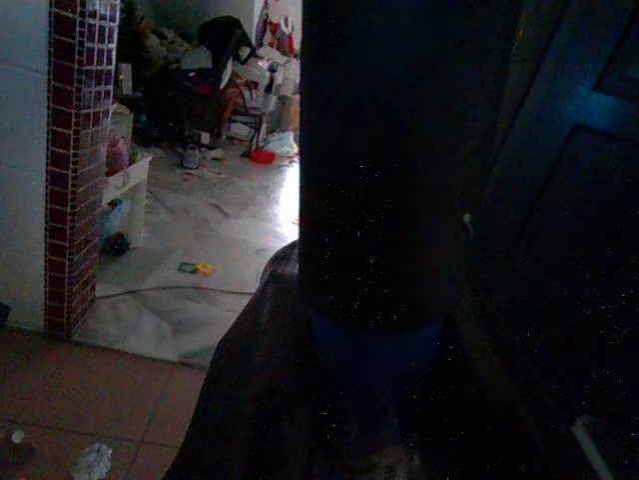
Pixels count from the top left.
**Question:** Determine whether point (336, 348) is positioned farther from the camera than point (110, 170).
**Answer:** No.

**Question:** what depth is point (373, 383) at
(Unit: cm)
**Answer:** 6.4

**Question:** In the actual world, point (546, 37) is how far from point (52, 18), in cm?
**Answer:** 105.8

